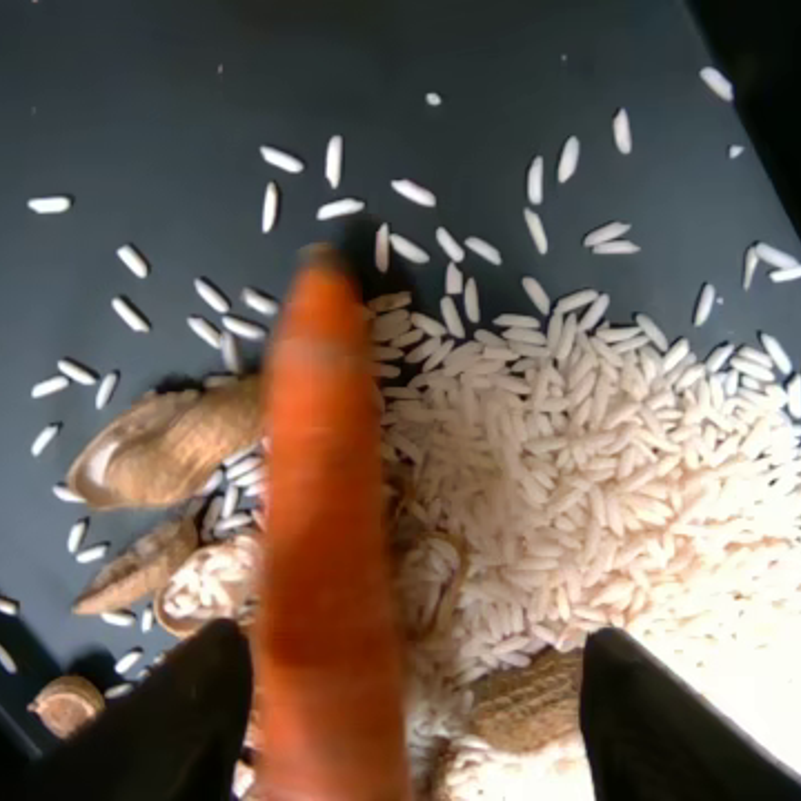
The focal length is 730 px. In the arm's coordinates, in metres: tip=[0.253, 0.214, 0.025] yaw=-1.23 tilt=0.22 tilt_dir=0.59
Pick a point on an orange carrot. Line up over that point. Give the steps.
Orange carrot: pixel (323, 644)
Going straight down, the gripper lands at: (418, 588)
Offset right in the image ≈ -0.012 m
Offset up in the image ≈ -0.001 m
Image right, in the arm's axes = (cos(yaw), sin(yaw)) = (cos(-1.23), sin(-1.23)) = (0.334, -0.942)
Image up, in the arm's axes = (-sin(yaw), cos(yaw)) = (0.942, 0.334)
Move = offset right × image right + offset up × image up = -0.012 × (0.334, -0.942) + (-0.001) × (0.942, 0.334) = (-0.005, 0.011) m
Target = tip + move = (0.253, 0.214) + (-0.005, 0.011) = (0.248, 0.225) m
Distance to move = √((-0.005)² + 0.011²) = 0.012 m
Already lined up (within 0.02 m)? 0.012 < 0.02, so yes
